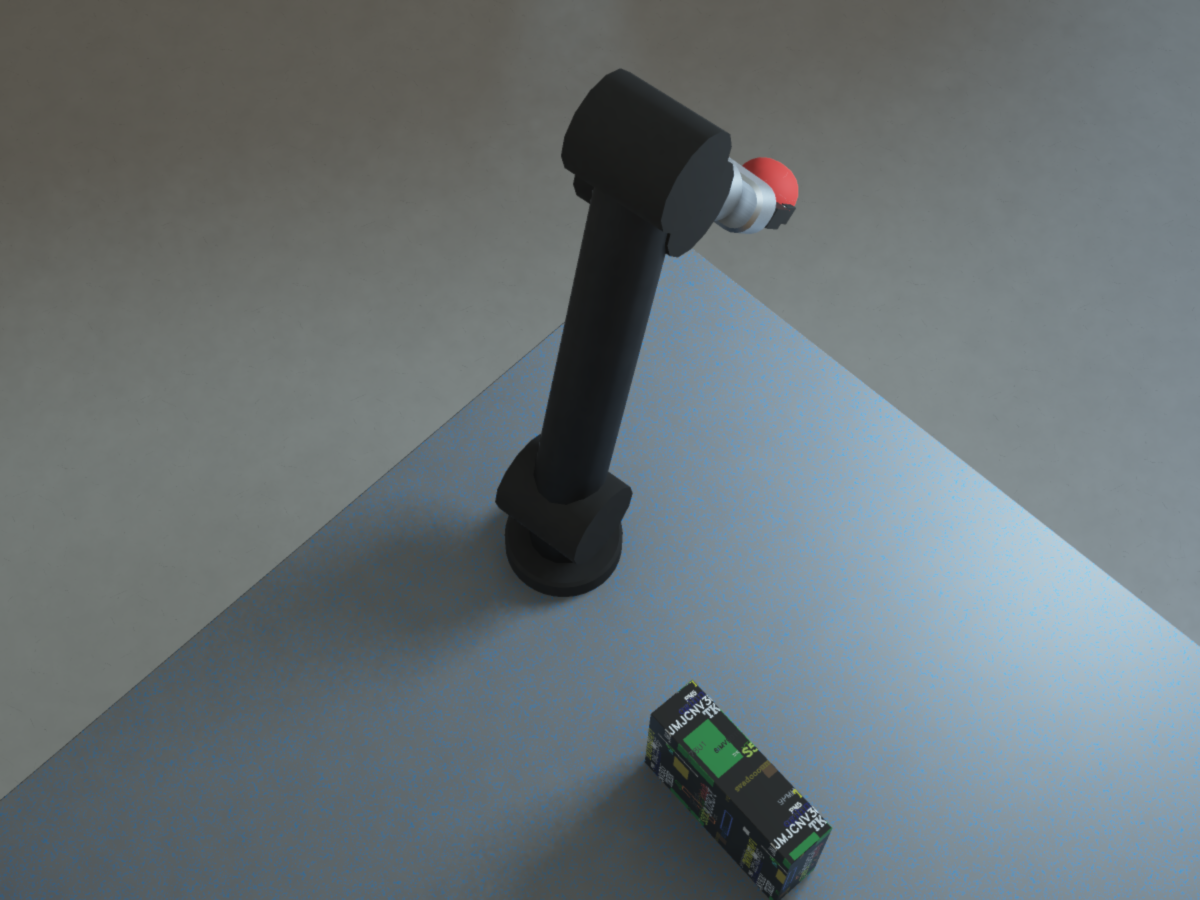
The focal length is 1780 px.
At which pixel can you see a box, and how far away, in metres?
[735,792], 1.848 metres

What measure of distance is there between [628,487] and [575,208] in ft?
5.251

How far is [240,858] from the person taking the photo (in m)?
1.960

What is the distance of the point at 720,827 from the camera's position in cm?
193.5

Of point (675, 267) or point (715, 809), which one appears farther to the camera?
point (675, 267)

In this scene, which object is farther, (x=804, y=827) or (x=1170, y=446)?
(x=1170, y=446)

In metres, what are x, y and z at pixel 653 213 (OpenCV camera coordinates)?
(0.048, -0.214, 1.608)

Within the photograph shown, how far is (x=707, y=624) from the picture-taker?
2109 mm

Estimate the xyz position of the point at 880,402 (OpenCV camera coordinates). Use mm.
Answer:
(357, -61, 2263)

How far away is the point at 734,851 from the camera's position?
1.947 metres

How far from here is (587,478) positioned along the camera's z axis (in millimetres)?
1957

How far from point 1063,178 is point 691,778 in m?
2.086

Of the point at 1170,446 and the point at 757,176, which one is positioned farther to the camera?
the point at 1170,446

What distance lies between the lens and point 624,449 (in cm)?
222.2

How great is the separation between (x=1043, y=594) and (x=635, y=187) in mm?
840

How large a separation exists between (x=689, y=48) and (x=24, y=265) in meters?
1.424

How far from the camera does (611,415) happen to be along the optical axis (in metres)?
1.884

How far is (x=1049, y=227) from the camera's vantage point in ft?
11.593
